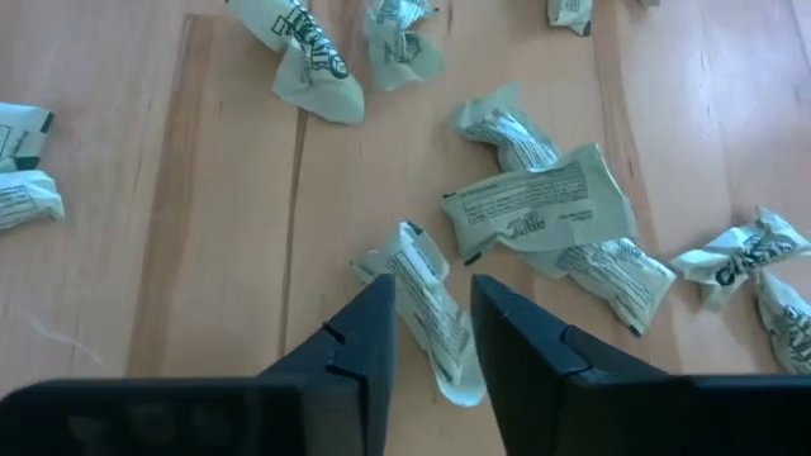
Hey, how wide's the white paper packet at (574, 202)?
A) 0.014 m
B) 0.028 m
B)
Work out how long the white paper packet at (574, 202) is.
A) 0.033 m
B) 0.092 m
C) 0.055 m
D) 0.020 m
C)
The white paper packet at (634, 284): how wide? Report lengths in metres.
0.022 m.
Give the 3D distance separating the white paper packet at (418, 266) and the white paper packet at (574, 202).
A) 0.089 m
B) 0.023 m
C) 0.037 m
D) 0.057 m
D)
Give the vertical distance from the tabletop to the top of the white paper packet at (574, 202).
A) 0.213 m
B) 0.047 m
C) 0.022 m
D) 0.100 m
C)
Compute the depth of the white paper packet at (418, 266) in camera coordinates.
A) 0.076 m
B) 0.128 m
B)
